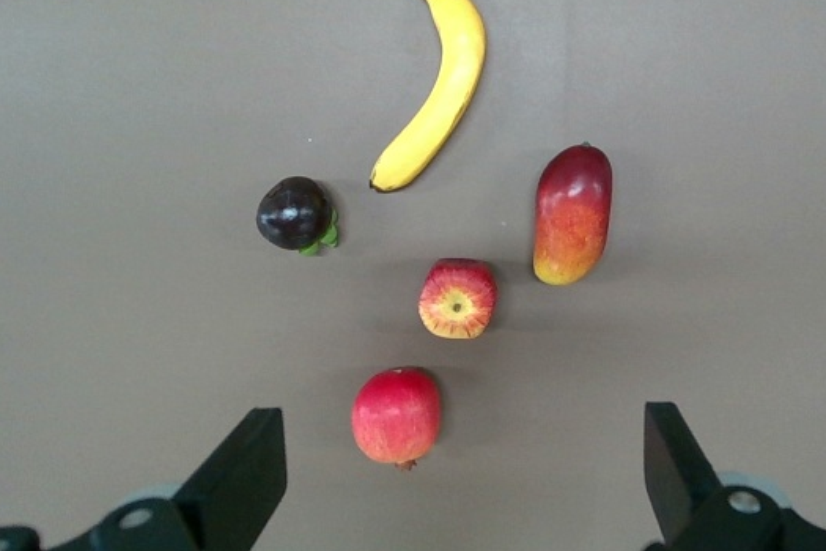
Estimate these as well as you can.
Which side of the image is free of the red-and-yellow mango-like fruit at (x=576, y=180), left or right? left
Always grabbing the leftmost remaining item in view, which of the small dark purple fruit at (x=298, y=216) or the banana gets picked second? the banana
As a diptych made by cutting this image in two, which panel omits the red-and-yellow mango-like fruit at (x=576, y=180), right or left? left
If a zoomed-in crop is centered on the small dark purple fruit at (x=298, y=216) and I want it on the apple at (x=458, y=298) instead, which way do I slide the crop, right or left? right
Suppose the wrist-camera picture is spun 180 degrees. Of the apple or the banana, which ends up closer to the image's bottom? the banana
